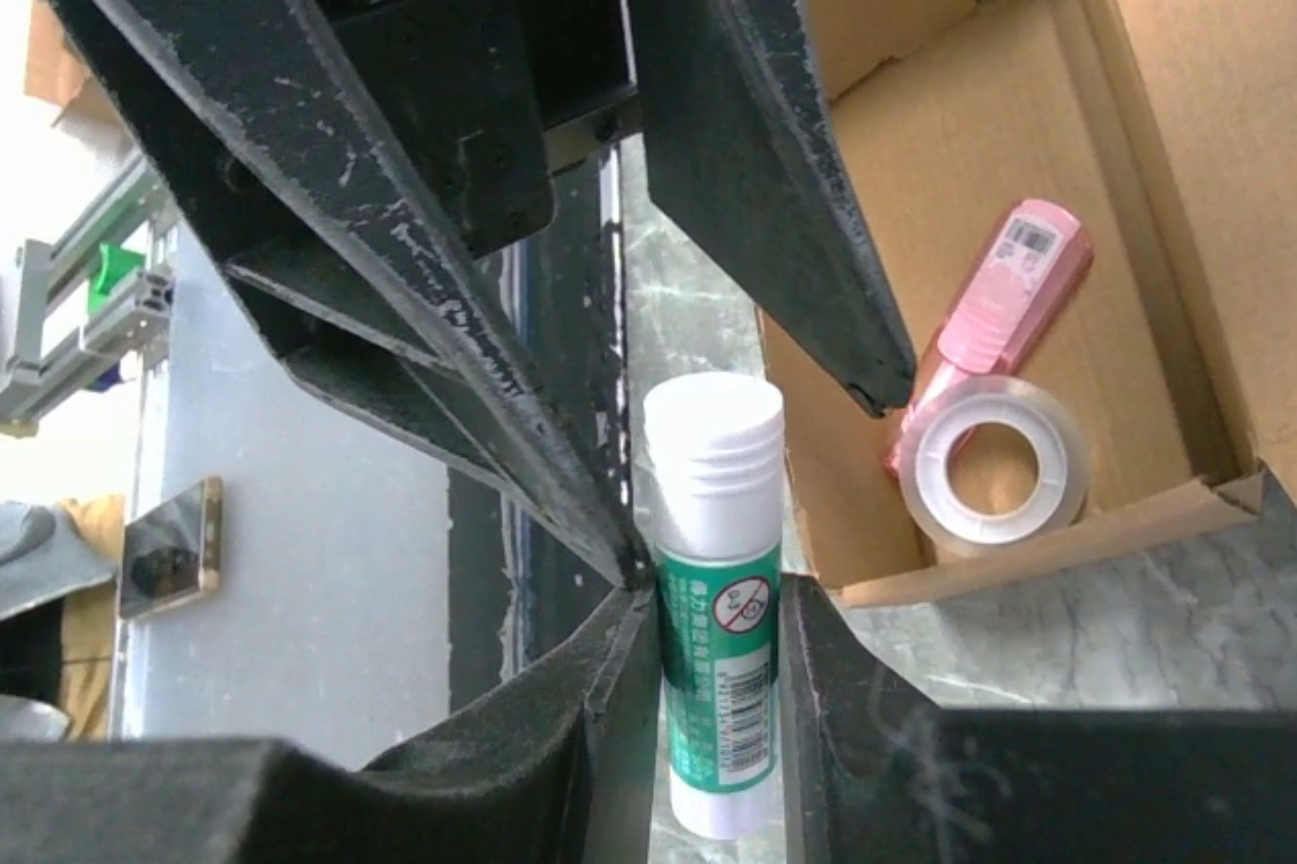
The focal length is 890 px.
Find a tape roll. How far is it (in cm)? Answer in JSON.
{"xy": [995, 399], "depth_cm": 23.6}
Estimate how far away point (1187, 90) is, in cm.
18.3
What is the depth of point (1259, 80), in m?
0.173
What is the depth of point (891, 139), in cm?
28.8
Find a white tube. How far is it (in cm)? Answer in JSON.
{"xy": [711, 413], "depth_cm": 12.1}
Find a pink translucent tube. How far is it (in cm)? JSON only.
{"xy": [1036, 260], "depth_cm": 23.7}
